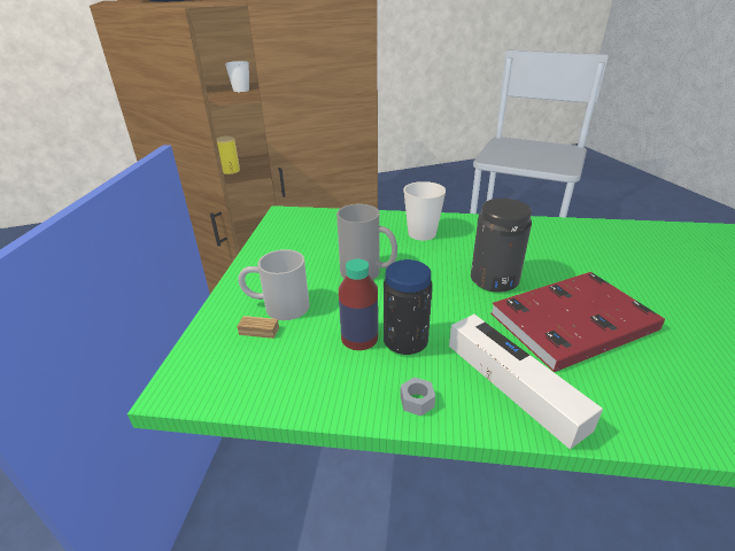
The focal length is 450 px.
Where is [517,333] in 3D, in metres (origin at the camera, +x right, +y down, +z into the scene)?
(0.216, 0.084, 0.656)

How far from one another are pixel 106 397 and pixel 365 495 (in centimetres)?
70.2

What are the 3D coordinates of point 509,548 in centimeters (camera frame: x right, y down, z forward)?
(34.1, 65.5, 109.0)

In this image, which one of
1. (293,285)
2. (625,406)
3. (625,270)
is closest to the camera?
(625,406)

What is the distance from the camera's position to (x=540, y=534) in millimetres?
1115

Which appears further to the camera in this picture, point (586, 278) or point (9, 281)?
point (586, 278)

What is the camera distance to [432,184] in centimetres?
89.5

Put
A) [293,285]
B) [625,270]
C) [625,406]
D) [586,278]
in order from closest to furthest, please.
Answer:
1. [625,406]
2. [293,285]
3. [586,278]
4. [625,270]

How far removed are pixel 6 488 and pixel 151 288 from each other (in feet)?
2.68

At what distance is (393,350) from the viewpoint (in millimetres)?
627

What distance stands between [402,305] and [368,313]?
54 mm

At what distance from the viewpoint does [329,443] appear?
0.54 m

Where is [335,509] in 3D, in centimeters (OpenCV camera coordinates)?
(-8.2, 60.5, 117.6)

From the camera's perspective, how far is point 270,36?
1.36m

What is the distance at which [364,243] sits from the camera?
73.8 cm

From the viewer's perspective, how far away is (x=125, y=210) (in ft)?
2.83

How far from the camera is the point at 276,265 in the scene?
71.6 centimetres

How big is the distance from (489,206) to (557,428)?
1.132 ft

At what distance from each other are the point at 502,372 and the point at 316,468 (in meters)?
0.88

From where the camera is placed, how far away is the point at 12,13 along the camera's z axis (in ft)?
6.82

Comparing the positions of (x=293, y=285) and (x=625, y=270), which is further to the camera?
(x=625, y=270)

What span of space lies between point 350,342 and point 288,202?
3.684 feet

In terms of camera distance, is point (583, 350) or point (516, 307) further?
point (516, 307)
